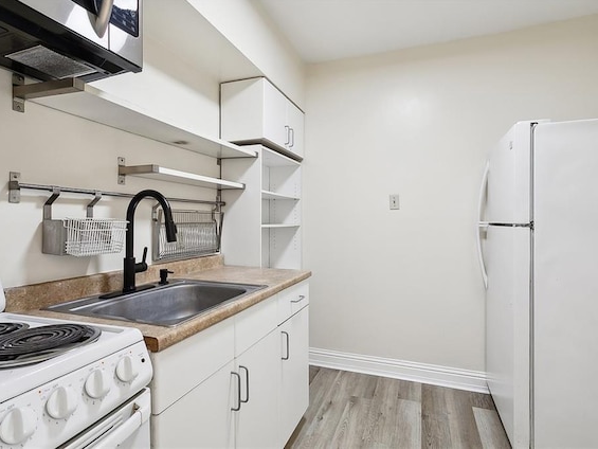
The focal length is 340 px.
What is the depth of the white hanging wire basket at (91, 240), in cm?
123.7
